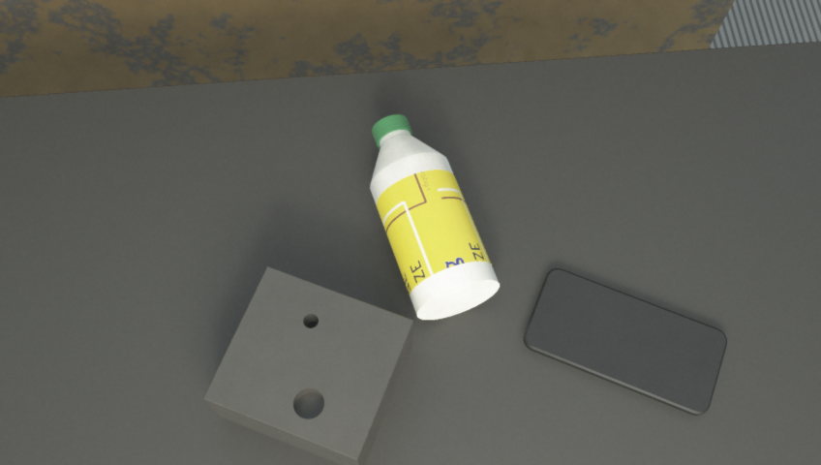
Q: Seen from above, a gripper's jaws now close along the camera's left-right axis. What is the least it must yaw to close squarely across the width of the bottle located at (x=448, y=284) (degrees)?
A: 20 deg
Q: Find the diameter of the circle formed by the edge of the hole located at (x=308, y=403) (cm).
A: 2.1 cm
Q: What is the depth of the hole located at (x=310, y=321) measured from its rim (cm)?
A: 1.8 cm
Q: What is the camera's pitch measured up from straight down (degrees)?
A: 24 deg
